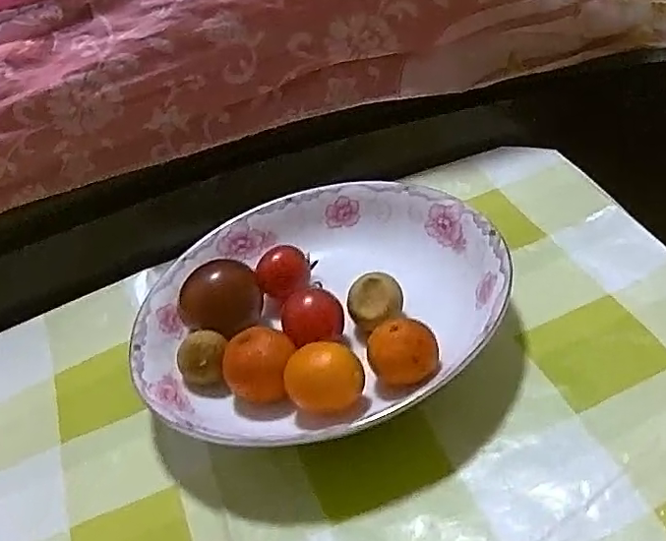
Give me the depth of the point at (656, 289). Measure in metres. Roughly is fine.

0.33 m

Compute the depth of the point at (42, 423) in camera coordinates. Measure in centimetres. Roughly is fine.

37 cm

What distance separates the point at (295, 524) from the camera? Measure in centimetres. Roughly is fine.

28 cm

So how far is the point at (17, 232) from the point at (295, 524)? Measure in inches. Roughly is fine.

11 in

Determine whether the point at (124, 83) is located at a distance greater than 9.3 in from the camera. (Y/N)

Y

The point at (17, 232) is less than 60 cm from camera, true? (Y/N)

Y

